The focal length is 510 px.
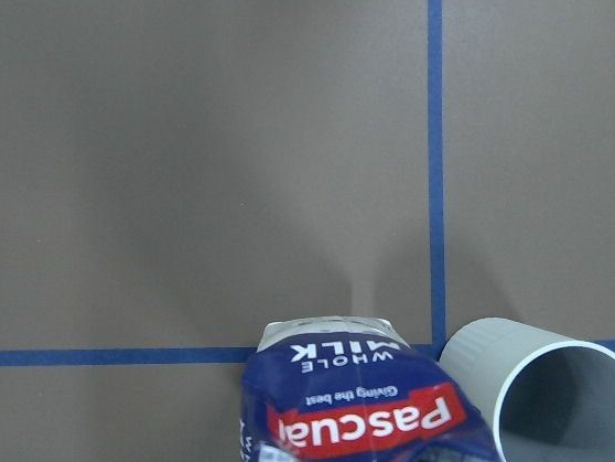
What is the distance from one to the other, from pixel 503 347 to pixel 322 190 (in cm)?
14.7

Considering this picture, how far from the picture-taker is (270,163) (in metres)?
0.339

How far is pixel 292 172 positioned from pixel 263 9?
0.358ft

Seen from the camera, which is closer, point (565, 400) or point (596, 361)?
point (596, 361)

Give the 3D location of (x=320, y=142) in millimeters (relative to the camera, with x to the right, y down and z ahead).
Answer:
(8, -59, 341)

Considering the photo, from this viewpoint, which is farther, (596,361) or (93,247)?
(93,247)

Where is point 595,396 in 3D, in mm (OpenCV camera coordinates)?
(165, 95, 289)

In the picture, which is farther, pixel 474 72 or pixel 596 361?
pixel 474 72

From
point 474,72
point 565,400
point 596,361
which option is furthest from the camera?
point 474,72

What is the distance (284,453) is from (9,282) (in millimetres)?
239

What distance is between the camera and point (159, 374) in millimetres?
333

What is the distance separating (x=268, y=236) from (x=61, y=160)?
0.140m

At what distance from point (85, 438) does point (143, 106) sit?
21.5cm

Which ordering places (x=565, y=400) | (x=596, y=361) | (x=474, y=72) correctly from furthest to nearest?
1. (x=474, y=72)
2. (x=565, y=400)
3. (x=596, y=361)

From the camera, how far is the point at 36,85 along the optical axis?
12.90 inches

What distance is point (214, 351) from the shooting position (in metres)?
0.336

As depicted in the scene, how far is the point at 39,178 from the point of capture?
328mm

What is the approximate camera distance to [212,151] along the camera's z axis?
336 millimetres

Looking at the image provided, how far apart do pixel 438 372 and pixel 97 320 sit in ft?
0.745

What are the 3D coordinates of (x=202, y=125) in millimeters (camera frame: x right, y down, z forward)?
(-68, -69, 336)

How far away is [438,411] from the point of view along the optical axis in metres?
0.180

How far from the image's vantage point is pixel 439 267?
0.347m

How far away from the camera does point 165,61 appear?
13.14 inches
